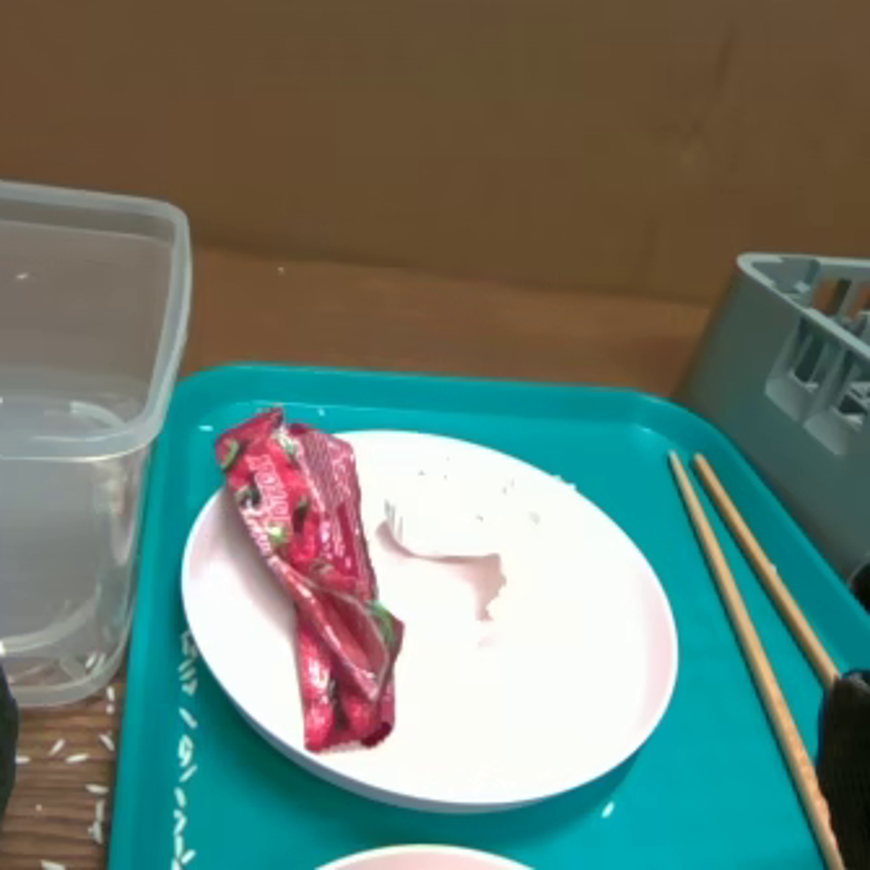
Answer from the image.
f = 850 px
Input: Forward gap along the tool axis between gripper tips and the plate at (531, 692) in centimetres? No need to be exact.
Output: 16 centimeters
Input: is the plate at (531, 692) more right than the gripper fingers
Output: yes
